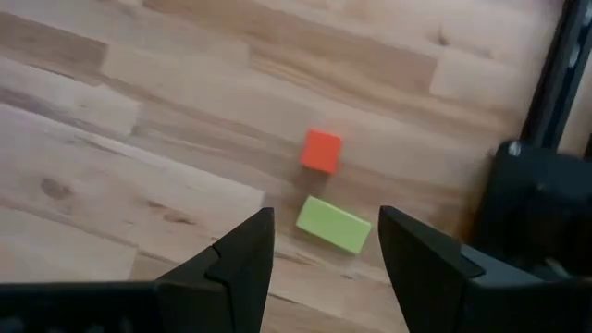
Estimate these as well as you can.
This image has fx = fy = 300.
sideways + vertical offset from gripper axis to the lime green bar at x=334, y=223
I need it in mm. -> Right by 17 millimeters; down by 82 millimeters.
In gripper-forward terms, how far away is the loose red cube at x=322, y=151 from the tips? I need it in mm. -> 141 millimeters.
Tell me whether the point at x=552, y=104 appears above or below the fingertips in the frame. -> Above.
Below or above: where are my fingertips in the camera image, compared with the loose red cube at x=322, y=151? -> Below.
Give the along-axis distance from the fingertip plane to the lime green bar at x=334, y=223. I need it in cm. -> 13.2 centimeters.
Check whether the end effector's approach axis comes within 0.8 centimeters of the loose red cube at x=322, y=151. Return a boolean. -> False
